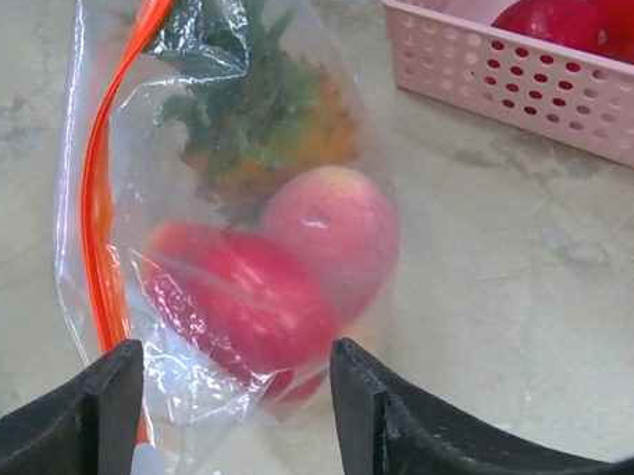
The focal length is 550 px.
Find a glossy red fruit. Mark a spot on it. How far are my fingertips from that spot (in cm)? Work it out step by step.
Where the fingertips would meet: pixel (235, 348), depth ≈ 15.0 cm
Glossy red fruit: pixel (562, 18), depth ≈ 32.6 cm
Forward = object depth − fingertip depth = 32.6 − 15.0 = 17.6 cm
Right of the fingertips ≈ 19.6 cm
Down from the fingertips ≈ -18.1 cm
Distance = √(forward² + right² + down²) = √(17.6² + 19.6² + (-18.1)²) = 32.0 cm
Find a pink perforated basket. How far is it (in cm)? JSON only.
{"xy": [594, 103], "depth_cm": 32.4}
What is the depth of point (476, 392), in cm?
32.3
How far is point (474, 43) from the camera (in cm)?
33.8
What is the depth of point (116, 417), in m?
0.12
